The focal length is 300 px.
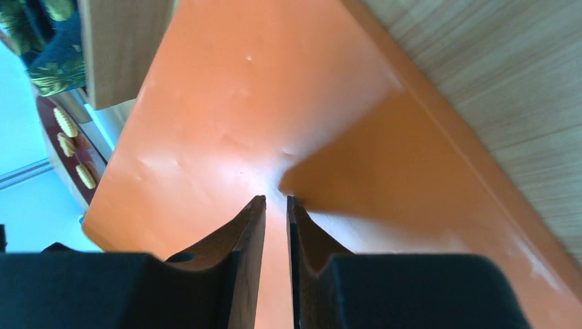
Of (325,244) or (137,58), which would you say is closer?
(325,244)

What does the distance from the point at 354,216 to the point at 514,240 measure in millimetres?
60

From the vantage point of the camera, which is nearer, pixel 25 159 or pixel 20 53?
pixel 20 53

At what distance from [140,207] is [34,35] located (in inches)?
5.41

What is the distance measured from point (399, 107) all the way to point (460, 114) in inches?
0.81

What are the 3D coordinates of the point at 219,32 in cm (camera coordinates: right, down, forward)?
(-3.1, -5.9, 13.4)

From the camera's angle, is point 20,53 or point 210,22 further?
point 20,53

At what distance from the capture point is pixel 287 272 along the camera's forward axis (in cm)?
18.8

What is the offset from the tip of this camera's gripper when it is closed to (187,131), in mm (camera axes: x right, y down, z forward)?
(-54, -38, 27)

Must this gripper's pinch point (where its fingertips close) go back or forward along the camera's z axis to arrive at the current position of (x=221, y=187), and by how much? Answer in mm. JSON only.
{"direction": "forward", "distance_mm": 34}

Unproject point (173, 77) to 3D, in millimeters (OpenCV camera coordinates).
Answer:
(-63, -47, 162)

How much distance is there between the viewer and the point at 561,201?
0.095 m

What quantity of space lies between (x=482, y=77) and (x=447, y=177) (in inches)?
1.42

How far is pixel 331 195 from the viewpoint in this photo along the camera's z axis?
0.457 feet

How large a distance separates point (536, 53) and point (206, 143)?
14.9 cm

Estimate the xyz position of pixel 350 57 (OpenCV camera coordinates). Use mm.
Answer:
(23, -39, 110)

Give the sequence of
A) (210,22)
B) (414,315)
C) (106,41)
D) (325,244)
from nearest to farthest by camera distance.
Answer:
(414,315) → (325,244) → (210,22) → (106,41)

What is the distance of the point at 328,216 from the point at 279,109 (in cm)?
5.7

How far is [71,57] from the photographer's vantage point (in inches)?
6.54

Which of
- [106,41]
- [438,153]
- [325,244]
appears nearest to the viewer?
[325,244]

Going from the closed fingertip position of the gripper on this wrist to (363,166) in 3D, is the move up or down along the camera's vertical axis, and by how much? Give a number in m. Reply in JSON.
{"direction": "up", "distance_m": 0.018}

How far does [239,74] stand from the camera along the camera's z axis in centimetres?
13.9

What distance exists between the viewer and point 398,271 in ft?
0.106

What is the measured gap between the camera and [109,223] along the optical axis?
28.3cm

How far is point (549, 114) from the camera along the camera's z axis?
0.087 meters

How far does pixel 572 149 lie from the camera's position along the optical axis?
8.7cm

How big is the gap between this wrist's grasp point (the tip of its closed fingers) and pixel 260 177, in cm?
1.9
